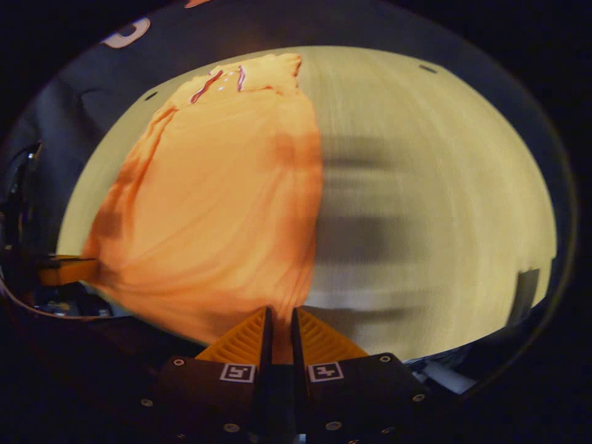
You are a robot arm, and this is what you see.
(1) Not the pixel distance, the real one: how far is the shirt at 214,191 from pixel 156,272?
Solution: approximately 105 millimeters
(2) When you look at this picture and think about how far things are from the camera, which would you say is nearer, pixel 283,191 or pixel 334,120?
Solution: pixel 283,191
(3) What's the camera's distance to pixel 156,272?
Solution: approximately 146 millimeters
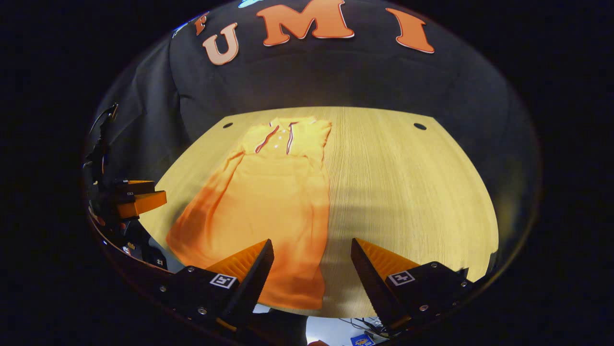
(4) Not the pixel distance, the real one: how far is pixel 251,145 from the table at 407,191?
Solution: approximately 424 millimeters
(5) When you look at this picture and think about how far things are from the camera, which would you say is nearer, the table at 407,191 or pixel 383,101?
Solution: the table at 407,191
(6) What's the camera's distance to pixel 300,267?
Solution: approximately 183 millimeters
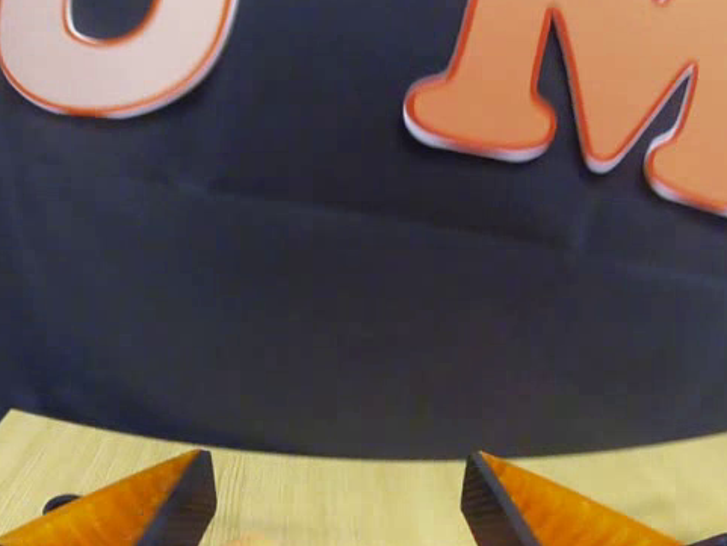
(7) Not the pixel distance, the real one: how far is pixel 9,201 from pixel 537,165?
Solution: approximately 471 millimeters
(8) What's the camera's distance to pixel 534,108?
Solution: approximately 348 millimeters
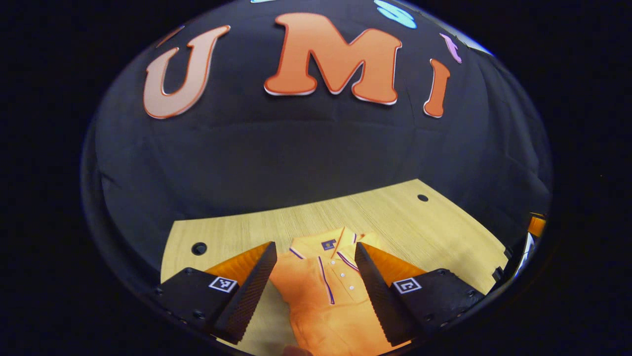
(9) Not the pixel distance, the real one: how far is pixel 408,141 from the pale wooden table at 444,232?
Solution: approximately 432 millimeters
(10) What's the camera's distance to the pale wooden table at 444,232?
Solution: approximately 368 millimeters
